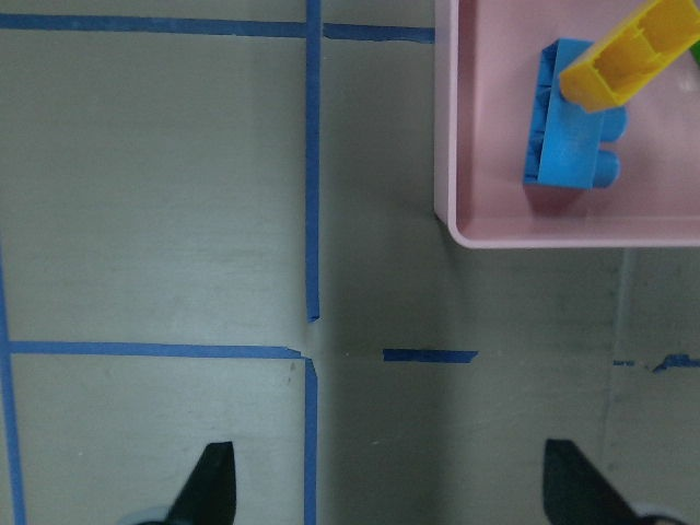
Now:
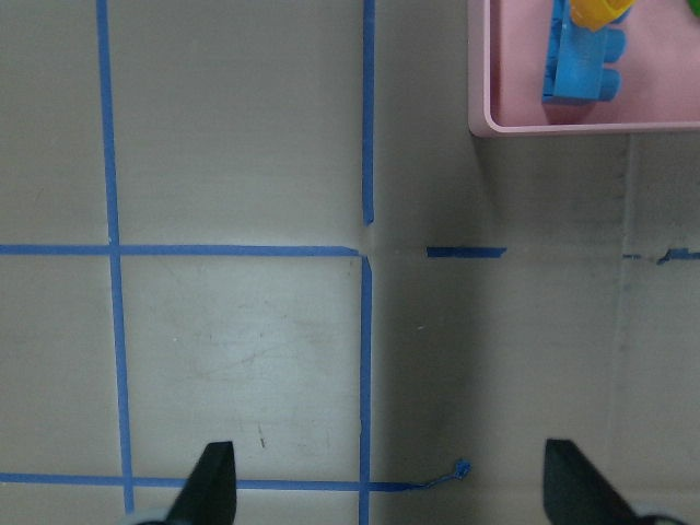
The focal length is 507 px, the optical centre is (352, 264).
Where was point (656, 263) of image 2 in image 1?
[652, 370]
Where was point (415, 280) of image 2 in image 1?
[369, 388]
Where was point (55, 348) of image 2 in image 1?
out of view
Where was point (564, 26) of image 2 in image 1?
[553, 100]
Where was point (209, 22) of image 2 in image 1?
[117, 75]
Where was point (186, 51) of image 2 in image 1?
[88, 110]
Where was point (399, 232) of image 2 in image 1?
[351, 331]
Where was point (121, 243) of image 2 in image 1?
[12, 339]
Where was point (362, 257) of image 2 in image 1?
[306, 360]
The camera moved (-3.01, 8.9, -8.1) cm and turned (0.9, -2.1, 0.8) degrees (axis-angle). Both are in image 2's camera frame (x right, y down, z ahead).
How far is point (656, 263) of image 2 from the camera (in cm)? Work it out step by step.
In image 1: (652, 370)
Lens distortion: small
Without the rotation = (652, 370) rotated by (-0.9, 2.1, -0.8) degrees = (680, 376)
Parallax in y = 376 - 263 = 113 px
Pixels from centre = 376 - 264 = 112 px
Depth = (focal length · move down - pixels from centre · move ahead) / parallax = (507 · 8.9 - 112 · (-8.1)) / 113 = (4512.3 - (-907.2)) / 113 = 5419.5 / 113 = 48.0 cm
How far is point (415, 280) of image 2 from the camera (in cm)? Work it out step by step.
In image 1: (369, 388)
Lens distortion: small
Without the rotation = (369, 388) rotated by (-0.9, 2.1, -0.8) degrees = (390, 396)
Parallax in y = 396 - 280 = 116 px
Pixels from centre = 396 - 264 = 132 px
Depth = (focal length · move down - pixels from centre · move ahead) / parallax = (507 · 8.9 - 132 · (-8.1)) / 116 = (4512.3 - (-1069.2)) / 116 = 5581.5 / 116 = 48.1 cm
